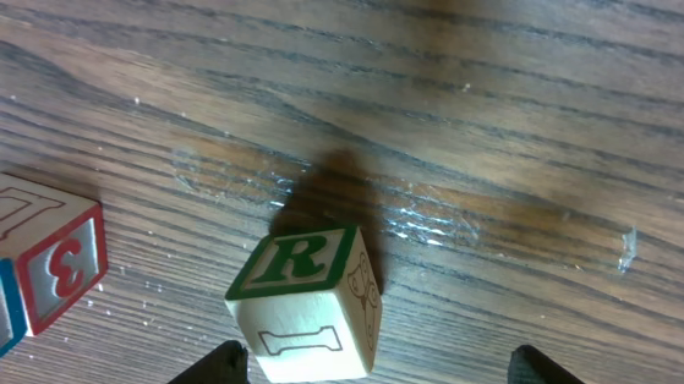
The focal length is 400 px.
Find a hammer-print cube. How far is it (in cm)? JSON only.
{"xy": [302, 297], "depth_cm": 9.0}
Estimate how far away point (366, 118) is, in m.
0.098
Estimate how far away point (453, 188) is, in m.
0.105
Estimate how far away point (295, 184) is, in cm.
10.9
